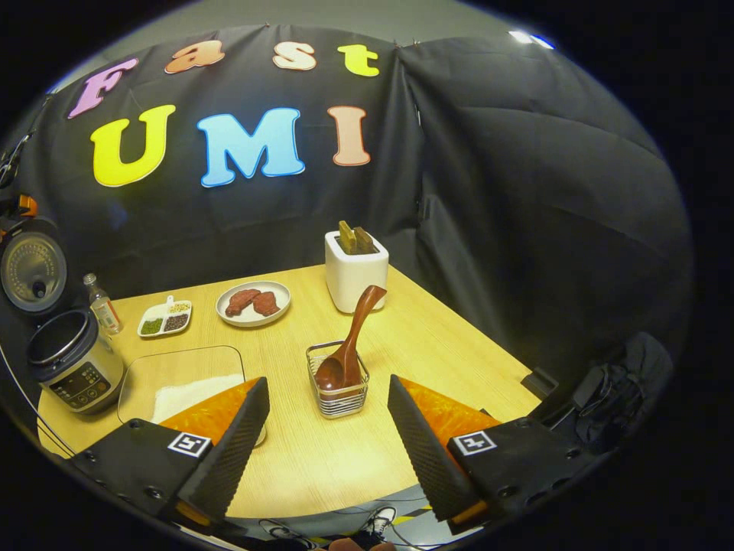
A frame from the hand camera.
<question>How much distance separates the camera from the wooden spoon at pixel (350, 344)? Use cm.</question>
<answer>Roughly 34.3 cm from the viewpoint.</answer>
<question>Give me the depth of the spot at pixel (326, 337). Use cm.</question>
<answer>Maybe 50.6 cm.</answer>
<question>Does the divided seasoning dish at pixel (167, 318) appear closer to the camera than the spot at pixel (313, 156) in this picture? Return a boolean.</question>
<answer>true</answer>
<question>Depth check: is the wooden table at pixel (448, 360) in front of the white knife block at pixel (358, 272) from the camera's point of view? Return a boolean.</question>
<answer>true</answer>
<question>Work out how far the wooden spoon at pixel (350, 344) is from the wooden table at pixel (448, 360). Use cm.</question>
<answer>My estimate is 23.8 cm.</answer>
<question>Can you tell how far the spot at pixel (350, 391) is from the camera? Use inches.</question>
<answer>Approximately 11.7 in.</answer>
